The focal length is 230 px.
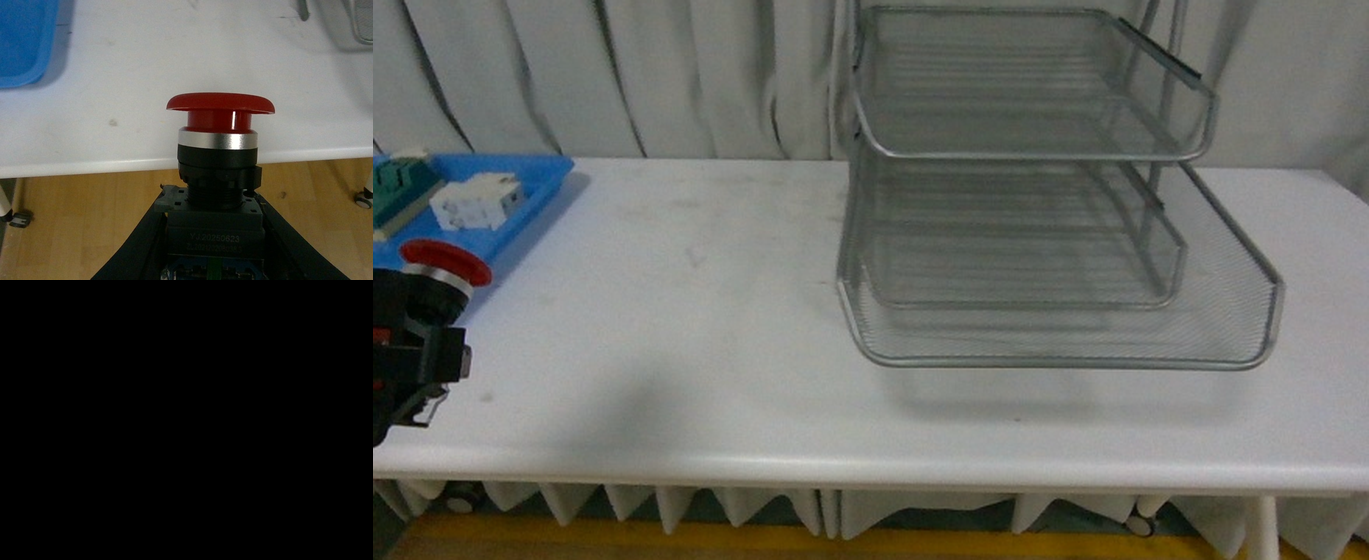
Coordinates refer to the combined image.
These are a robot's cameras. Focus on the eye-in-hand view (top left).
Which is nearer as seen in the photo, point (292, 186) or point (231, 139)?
point (231, 139)

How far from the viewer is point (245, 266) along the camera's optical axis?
76 millimetres

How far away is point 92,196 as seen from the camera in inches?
37.89

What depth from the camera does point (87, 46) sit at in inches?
12.01

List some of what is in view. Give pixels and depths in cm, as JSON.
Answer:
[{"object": "button", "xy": [218, 152], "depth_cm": 7.5}]

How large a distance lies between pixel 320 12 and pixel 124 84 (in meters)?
0.296

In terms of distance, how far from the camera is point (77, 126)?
0.873 feet

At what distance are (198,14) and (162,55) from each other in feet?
0.284

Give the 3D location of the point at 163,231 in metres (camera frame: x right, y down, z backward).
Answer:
(-0.007, 0.029, -0.076)

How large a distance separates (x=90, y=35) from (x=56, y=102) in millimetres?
107

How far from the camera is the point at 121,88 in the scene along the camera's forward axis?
0.930 ft

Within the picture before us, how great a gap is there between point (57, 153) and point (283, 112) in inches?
10.33

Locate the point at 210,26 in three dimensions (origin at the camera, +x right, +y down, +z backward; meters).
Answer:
(0.033, -0.160, -0.317)

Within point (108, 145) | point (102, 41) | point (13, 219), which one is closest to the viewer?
point (108, 145)

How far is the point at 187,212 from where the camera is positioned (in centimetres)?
7.4

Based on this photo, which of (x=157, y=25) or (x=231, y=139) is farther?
(x=157, y=25)

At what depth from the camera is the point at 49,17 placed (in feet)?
0.920

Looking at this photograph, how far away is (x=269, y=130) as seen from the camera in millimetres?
267
